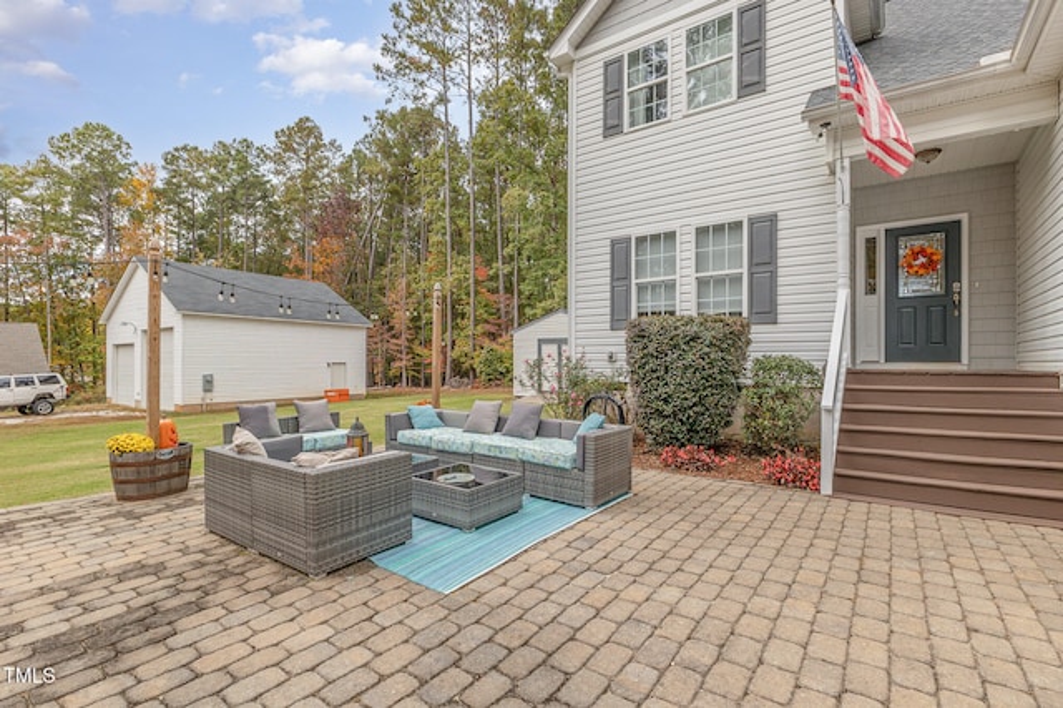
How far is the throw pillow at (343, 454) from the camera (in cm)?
375.9
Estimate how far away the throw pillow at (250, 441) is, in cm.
370.9
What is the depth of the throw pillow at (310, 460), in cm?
360.6
